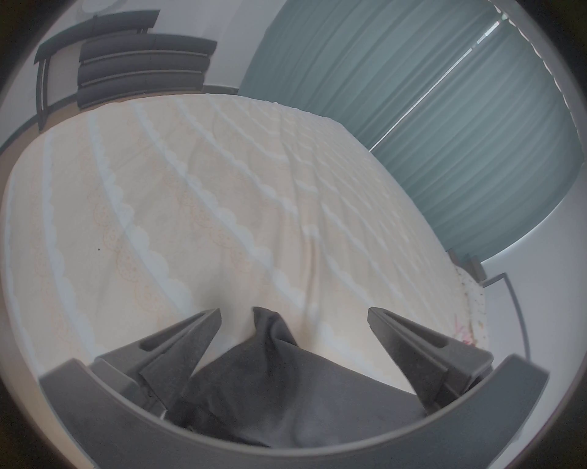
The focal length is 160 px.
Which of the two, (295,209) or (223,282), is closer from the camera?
(223,282)

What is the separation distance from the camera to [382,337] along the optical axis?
7.1 centimetres

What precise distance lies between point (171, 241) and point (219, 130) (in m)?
0.201

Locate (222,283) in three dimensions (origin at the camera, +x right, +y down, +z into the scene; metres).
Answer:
(-0.055, 0.039, 0.117)

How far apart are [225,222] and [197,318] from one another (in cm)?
9.5

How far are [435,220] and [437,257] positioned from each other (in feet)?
2.942

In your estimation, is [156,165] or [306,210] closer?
[156,165]

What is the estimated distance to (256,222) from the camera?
16.3 cm

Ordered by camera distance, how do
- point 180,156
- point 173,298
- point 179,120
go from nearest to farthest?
point 173,298 < point 180,156 < point 179,120

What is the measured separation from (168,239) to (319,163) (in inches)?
12.83

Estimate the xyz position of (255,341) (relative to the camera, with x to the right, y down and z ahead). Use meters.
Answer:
(-0.027, 0.081, 0.104)

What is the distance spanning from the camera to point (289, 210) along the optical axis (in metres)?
0.199

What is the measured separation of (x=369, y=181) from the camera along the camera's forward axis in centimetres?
49.2

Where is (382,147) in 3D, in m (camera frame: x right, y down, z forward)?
(0.783, -0.747, 1.157)

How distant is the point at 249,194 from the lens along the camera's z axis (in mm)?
178

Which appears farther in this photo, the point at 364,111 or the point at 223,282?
the point at 364,111

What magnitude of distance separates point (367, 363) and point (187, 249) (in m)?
0.228

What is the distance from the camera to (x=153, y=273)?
0.091m

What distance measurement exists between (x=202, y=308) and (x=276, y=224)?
11.0cm

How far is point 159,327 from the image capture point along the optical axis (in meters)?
0.077

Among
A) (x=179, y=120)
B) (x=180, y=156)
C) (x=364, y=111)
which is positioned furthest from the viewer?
(x=364, y=111)

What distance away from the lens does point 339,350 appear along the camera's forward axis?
0.141 meters

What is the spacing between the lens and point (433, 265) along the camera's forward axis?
1.685 feet
